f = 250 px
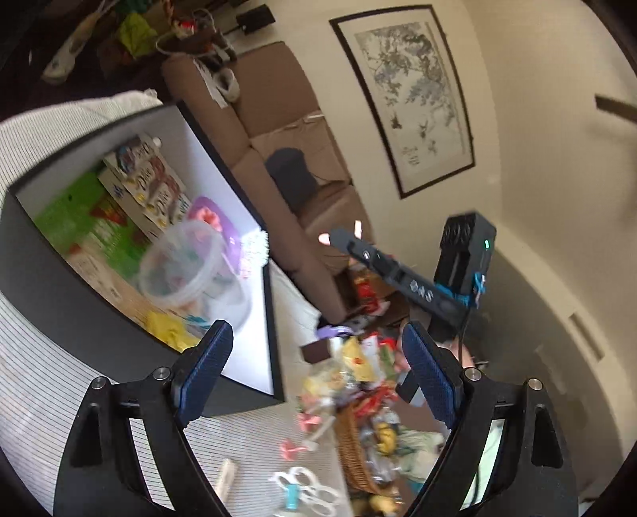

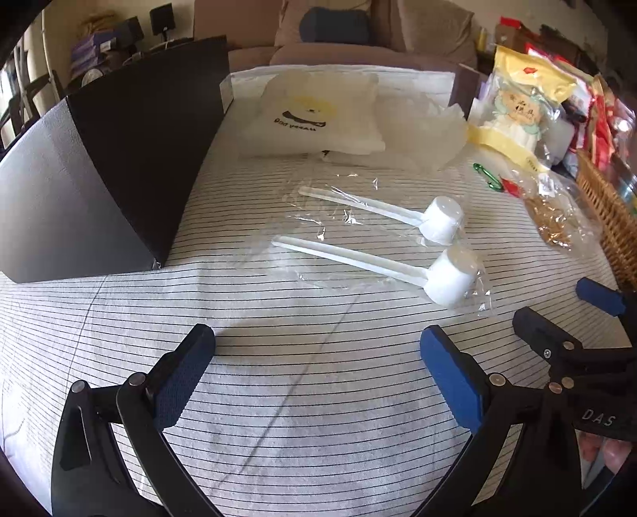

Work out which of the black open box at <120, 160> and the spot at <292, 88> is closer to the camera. black open box at <120, 160>
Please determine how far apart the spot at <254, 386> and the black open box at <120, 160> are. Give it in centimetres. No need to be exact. 12
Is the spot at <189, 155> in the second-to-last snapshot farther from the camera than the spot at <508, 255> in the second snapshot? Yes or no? Yes
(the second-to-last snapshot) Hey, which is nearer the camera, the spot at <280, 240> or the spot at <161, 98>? spot at <161, 98>
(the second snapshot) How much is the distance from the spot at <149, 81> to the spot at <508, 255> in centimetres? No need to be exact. 26
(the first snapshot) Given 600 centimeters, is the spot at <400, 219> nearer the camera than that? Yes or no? Yes
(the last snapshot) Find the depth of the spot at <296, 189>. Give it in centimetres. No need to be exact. 18
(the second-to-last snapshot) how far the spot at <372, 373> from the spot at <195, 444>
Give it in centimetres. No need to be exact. 53
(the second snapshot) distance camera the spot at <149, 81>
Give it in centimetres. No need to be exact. 9
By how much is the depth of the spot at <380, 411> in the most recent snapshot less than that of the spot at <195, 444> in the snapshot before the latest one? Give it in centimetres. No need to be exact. 9
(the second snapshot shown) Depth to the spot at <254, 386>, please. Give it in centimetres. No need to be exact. 10
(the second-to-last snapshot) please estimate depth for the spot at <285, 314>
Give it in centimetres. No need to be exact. 66
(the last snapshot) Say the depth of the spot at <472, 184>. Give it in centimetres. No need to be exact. 19
